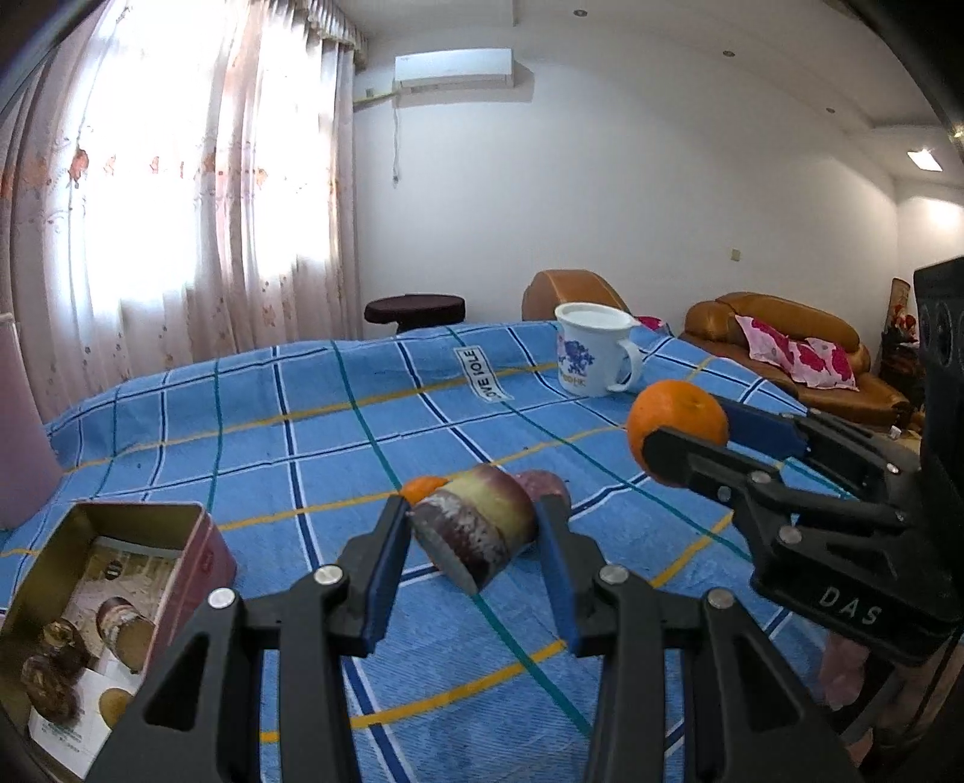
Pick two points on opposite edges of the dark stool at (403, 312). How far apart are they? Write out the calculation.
Actual span ≈ 58.1 cm
Endpoints: (365, 319), (464, 303)
Span in the image = √((464 − 365)² + (319 − 303)²) = 100 px
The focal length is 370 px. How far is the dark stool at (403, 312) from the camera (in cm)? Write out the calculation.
Distance from the camera = focal length × actual span ÷ span in the image = 370 × 58.1 ÷ 100 = 215.0 cm
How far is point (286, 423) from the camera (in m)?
0.355
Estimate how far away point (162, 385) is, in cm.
32.7
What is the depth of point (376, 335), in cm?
251.8
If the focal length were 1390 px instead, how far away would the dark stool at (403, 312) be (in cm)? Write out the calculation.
Distance from the camera = focal length × actual span ÷ span in the image = 1390 × 58.1 ÷ 100 = 807.6 cm
